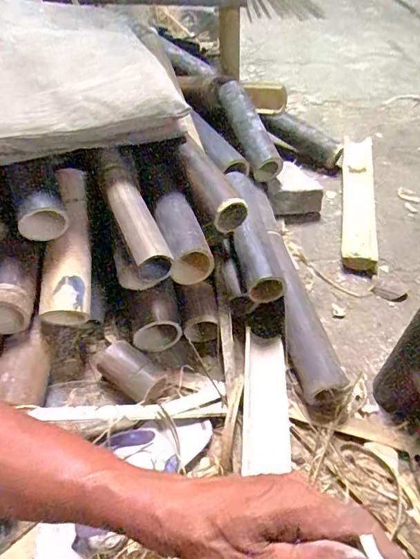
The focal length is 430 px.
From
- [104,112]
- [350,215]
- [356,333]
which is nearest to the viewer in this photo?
[104,112]

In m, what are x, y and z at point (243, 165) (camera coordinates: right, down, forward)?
(0.066, -0.225, 0.841)

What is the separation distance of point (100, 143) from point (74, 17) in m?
0.246

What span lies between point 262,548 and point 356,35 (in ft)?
5.747

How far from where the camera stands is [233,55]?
108.9 cm

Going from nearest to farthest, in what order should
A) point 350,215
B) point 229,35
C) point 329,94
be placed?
point 350,215 → point 229,35 → point 329,94

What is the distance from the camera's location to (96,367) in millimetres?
625

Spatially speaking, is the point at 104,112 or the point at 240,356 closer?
the point at 104,112

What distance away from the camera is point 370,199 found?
92.7 cm

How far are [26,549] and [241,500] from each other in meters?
0.349

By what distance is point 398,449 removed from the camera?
583mm

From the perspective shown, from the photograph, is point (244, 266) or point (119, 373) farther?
point (244, 266)

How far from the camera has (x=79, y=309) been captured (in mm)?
596

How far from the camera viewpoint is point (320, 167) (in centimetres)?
101.6

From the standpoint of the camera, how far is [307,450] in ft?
1.934

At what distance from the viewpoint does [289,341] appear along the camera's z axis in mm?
648

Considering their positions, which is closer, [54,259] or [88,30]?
[54,259]

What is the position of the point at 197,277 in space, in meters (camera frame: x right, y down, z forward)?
(-0.018, -0.003, 0.603)

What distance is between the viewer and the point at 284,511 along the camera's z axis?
0.853ft

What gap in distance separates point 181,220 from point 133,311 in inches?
6.74

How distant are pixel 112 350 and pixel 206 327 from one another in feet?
0.477

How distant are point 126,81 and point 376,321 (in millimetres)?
563

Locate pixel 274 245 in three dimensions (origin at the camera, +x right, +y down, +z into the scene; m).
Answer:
(0.111, -0.059, 0.734)
